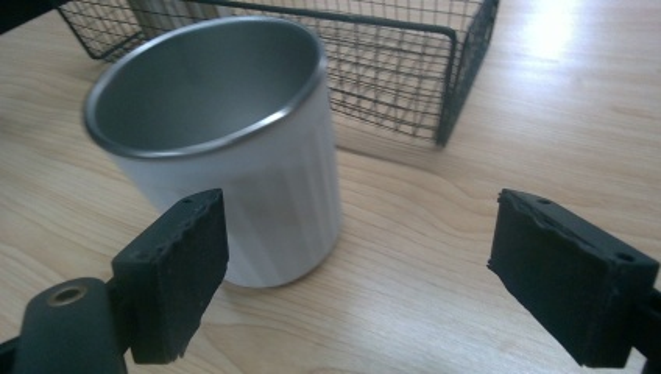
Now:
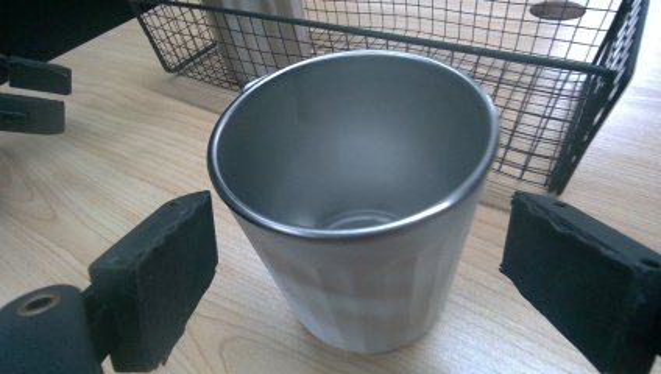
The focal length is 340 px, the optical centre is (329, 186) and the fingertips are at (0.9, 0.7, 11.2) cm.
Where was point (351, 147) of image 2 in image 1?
[232, 106]
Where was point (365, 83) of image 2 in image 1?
[243, 46]
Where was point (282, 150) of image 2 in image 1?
[178, 112]
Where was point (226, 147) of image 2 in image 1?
[110, 106]
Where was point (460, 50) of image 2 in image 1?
[339, 19]
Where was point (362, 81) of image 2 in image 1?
[240, 45]
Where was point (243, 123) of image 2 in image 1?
[130, 85]
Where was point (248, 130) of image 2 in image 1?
[136, 91]
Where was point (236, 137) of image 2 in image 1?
[122, 97]
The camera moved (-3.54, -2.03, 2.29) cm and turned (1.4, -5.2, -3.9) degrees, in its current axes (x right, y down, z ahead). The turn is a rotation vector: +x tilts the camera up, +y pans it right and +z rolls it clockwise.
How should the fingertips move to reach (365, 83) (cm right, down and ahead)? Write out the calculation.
In image 1: (243, 46)
Lens distortion: small
With the camera's turn undone = (243, 46) rotated by (-1.4, 5.2, 3.9) degrees = (285, 54)
Disparity in x = 285 - 365 = -80 px
Pixels from centre = 285 - 329 = -44 px
Depth = (focal length * move right - pixels from centre * move ahead) / disparity = (340 * (-3.54) - (-44) * 2.29) / (-80) = (-1203.6 - (-100.76)) / (-80) = -1102.84 / (-80) = 13.8 cm
Right of the camera = (x - centre x) * depth / focal length = (365 - 329) * 13.8 / 340 = 1.5 cm
Down from the camera = (y - centre y) * depth / focal length = (83 - 186) * 13.8 / 340 = -4.2 cm
From the fingertips = (right, down, depth) - fingertips = (1.5, -4.2, 13.8) - (0.9, 0.7, 11.2) = (0.6, -4.9, 2.6) cm
Between the fingers? no
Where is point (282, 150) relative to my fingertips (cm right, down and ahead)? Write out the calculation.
In image 1: (178, 112)
Lens distortion: small
With the camera's turn undone = (178, 112) rotated by (-1.4, 5.2, 3.9) degrees = (219, 114)
Disparity in x = 219 - 282 = -63 px
Pixels from centre = 219 - 329 = -110 px
Depth = (focal length * move right - pixels from centre * move ahead) / disparity = (340 * (-3.54) - (-110) * 2.29) / (-63) = (-1203.6 - (-251.9)) / (-63) = -951.7 / (-63) = 15.1 cm
Right of the camera = (x - centre x) * depth / focal length = (282 - 329) * 15.1 / 340 = -2.1 cm
Down from the camera = (y - centre y) * depth / focal length = (150 - 186) * 15.1 / 340 = -1.6 cm
From the fingertips = (right, down, depth) - fingertips = (-2.1, -1.6, 15.1) - (0.9, 0.7, 11.2) = (-3.0, -2.3, 3.9) cm
Between the fingers? no
